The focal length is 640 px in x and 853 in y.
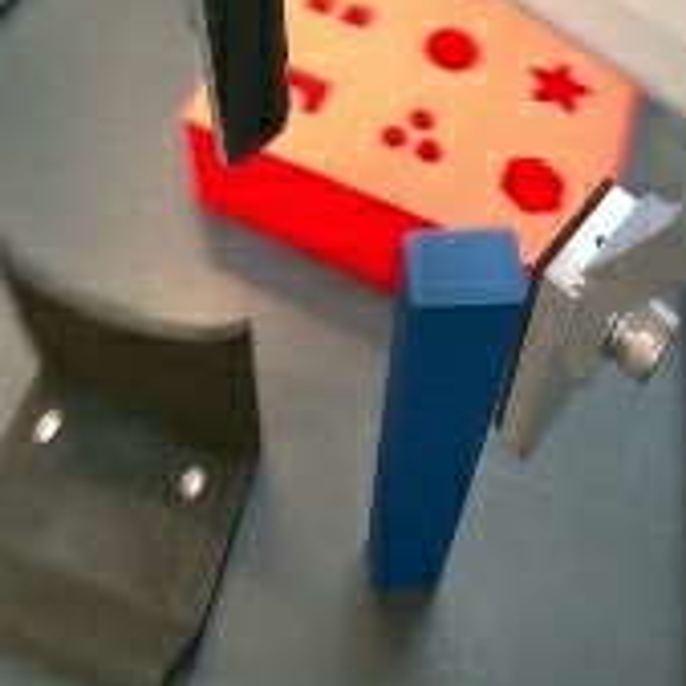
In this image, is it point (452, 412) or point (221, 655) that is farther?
point (221, 655)

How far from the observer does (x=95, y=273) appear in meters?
0.364

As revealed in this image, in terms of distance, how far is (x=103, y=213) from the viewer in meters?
0.387

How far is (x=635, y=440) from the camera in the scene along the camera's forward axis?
0.326 m

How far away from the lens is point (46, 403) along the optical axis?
0.313 m

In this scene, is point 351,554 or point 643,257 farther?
point 351,554

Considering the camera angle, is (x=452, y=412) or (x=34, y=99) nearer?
(x=452, y=412)

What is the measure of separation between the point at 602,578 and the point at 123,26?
0.426m

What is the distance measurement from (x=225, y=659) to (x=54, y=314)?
0.454 feet

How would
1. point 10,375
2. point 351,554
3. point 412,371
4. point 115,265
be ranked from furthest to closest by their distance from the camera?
1. point 115,265
2. point 10,375
3. point 351,554
4. point 412,371

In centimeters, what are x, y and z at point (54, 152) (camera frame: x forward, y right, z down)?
(41.0, -18.5, -9.2)

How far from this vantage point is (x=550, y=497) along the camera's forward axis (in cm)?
31.0

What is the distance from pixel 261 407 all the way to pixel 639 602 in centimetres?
19.4

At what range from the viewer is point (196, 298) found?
359 mm

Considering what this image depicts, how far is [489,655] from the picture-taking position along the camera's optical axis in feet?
0.894

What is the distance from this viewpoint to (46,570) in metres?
0.272

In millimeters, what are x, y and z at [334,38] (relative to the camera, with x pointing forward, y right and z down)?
(390, -5, -139)

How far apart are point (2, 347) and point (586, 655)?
31.4cm

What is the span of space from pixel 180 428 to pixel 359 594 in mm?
106

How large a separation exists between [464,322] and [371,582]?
0.144 metres

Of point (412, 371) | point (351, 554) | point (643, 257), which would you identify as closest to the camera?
point (643, 257)

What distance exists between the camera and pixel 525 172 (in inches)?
13.72

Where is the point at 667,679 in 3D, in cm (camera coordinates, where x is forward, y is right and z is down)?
(27.0, 14.2, 11.1)
